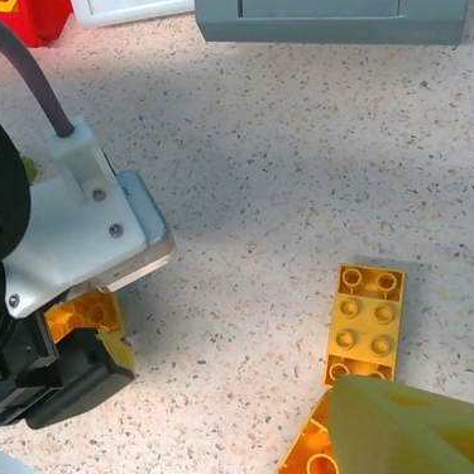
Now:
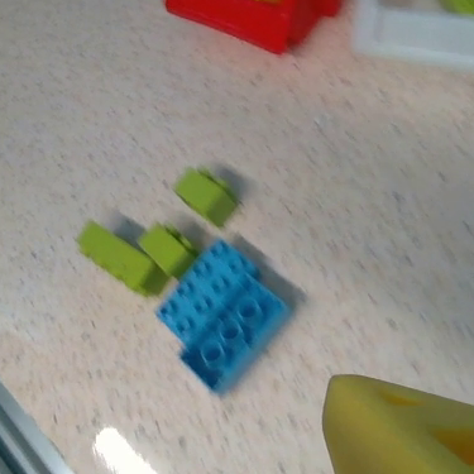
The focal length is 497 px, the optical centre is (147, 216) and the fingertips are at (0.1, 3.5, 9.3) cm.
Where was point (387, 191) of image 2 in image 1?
[134, 117]
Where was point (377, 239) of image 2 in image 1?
[134, 152]
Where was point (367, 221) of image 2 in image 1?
[125, 143]
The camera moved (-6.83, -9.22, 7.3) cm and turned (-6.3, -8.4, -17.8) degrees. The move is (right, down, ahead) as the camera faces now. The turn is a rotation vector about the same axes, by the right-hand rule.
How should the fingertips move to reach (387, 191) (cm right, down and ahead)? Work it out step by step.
Same point in image 1: (134, 117)
Lens distortion: small
Corrected for the turn = (134, 117) rotated by (6.3, 8.4, 17.8) degrees = (248, 70)
Disparity in x = 248 - 387 = -139 px
Pixels from centre = 248 - 147 = 101 px
Depth = (focal length · move right - pixels from centre · move ahead) / disparity = (497 · (-6.83) - 101 · 7.3) / (-139) = (-3394.51 - 737.3) / (-139) = -4131.81 / (-139) = 29.7 cm
Right of the camera ≈ 14.5 cm
Down from the camera ≈ -1.5 cm
Offset = (right, down, depth) - fingertips = (14.5, -1.5, 29.7) - (0.1, 3.5, 9.3) = (14.4, -5.0, 20.4) cm
Would closing now pinch that exact spot? no
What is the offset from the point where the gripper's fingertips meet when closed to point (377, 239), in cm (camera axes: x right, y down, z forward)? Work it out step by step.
Same point in image 1: (134, 152)
Lens distortion: small
Corrected for the turn = (134, 152) rotated by (6.3, 8.4, 17.8) degrees = (236, 106)
Disparity in x = 236 - 377 = -141 px
Pixels from centre = 236 - 147 = 89 px
Depth = (focal length · move right - pixels from centre · move ahead) / disparity = (497 · (-6.83) - 89 · 7.3) / (-141) = (-3394.51 - 649.7) / (-141) = -4044.21 / (-141) = 28.7 cm
Right of the camera = (x - centre x) · depth / focal length = (377 - 147) · 28.7 / 497 = 13.3 cm
Down from the camera = (y - centre y) · depth / focal length = (239 - 216) · 28.7 / 497 = 1.3 cm
Offset = (right, down, depth) - fingertips = (13.3, 1.3, 28.7) - (0.1, 3.5, 9.3) = (13.2, -2.2, 19.4) cm
Would closing now pinch that exact spot? no
